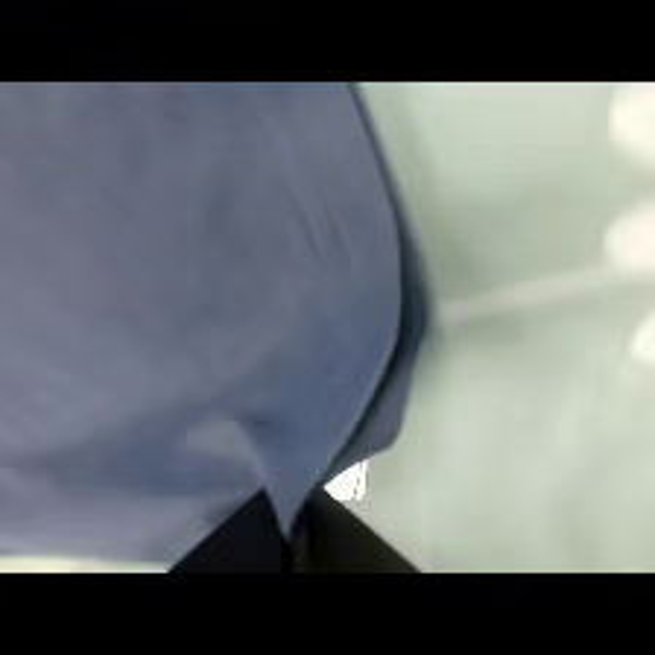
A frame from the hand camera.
need distance pixel x=571, y=419 to pixel x=501, y=185
Answer in m.
=> About 0.064 m apart.
Kindly provide the distance between pixel x=545, y=211 and pixel x=597, y=206. Answer in m.
=> About 0.011 m apart.
Need depth of pixel x=600, y=513 from the camera. Answer in m.
=> Maybe 0.183 m.
Camera-to-pixel x=513, y=521 range (m)?
=> 0.197 m from the camera.
Compute the depth of pixel x=483, y=396 in camera coordinates. Answer in m.
=> It's roughly 0.181 m from the lens.
What is the depth value of pixel x=571, y=419 (m)?
=> Estimated at 0.174 m.
